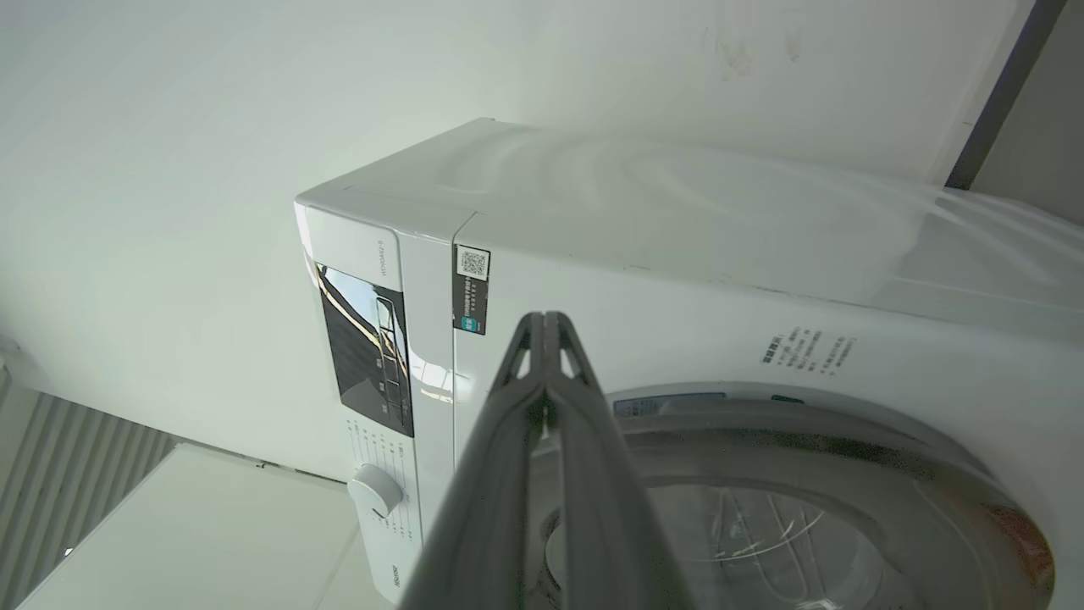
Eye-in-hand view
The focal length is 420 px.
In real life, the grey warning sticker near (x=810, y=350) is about 5.1cm long.
